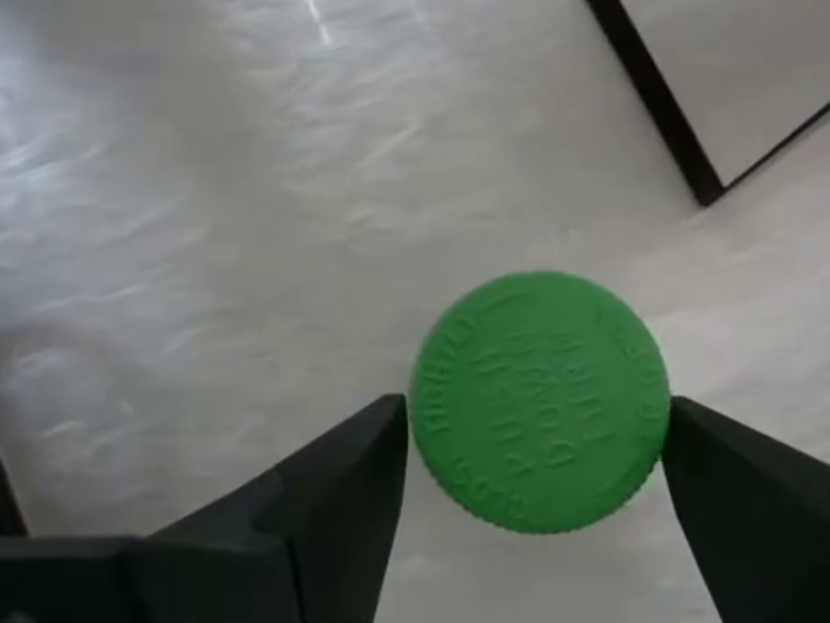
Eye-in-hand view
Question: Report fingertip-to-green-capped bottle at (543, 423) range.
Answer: About 1.3 cm.

